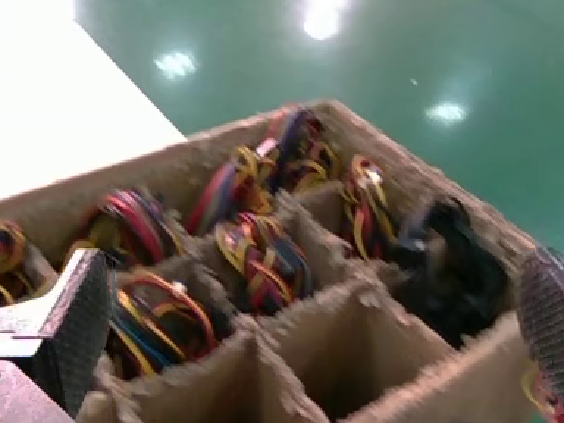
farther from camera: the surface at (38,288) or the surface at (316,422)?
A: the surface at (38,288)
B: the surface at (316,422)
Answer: A
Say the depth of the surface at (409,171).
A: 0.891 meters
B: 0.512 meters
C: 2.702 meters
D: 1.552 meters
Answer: B
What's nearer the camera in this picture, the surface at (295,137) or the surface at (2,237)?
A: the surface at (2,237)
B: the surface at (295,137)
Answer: A
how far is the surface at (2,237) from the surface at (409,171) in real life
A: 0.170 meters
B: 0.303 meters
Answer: B
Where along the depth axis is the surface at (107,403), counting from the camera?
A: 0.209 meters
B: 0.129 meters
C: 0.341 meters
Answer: C
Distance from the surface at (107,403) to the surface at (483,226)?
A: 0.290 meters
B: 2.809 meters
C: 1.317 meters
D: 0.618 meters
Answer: A
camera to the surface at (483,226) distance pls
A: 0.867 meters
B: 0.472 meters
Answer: B
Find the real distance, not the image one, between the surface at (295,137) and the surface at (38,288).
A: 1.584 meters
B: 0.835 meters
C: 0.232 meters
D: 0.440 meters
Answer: C
